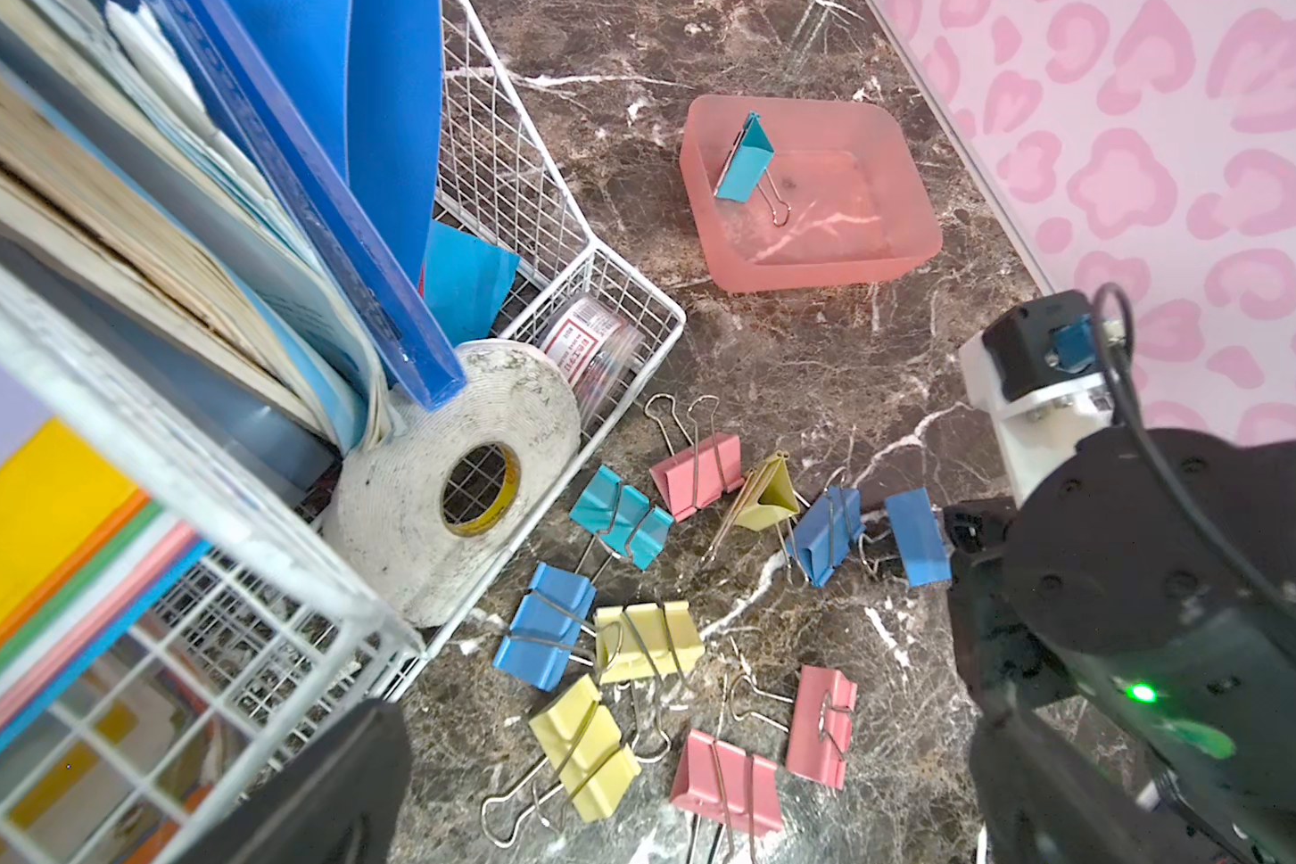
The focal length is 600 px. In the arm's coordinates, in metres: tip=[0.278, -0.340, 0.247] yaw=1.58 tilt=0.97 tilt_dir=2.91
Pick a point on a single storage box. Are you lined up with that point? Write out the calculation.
Single storage box: pixel (815, 266)
Where the gripper would land if it went straight down: (542, 714)
Offset right in the image ≈ 0.160 m
Offset up in the image ≈ 0.265 m
Image right, in the arm's axes = (cos(yaw), sin(yaw)) = (cos(1.58), sin(1.58)) = (-0.009, 1.000)
Image up, in the arm's axes = (-sin(yaw), cos(yaw)) = (-1.000, -0.009)
Move = offset right × image right + offset up × image up = 0.160 × (-0.009, 1.000) + 0.265 × (-1.000, -0.009) = (-0.266, 0.158) m
Target = tip + move = (0.278, -0.340) + (-0.266, 0.158) = (0.012, -0.182) m
Length of the move = √((-0.266)² + 0.158²) = 0.309 m
Lined up (within 0.02 m)? 0.309 ≥ 0.02, so no
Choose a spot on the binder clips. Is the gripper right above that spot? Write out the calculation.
Binder clips: pixel (647, 642)
Where the gripper would land if it went straight down: (542, 714)
Offset right in the image ≈ 0.049 m
Offset up in the image ≈ 0.031 m
Image right, in the arm's axes = (cos(yaw), sin(yaw)) = (cos(1.58), sin(1.58)) = (-0.009, 1.000)
Image up, in the arm's axes = (-sin(yaw), cos(yaw)) = (-1.000, -0.009)
Move = offset right × image right + offset up × image up = 0.049 × (-0.009, 1.000) + 0.031 × (-1.000, -0.009) = (-0.031, 0.049) m
Target = tip + move = (0.278, -0.340) + (-0.031, 0.049) = (0.247, -0.291) m
Length of the move = √((-0.031)² + 0.049²) = 0.058 m
Lined up (within 0.02 m)? 0.058 ≥ 0.02, so no
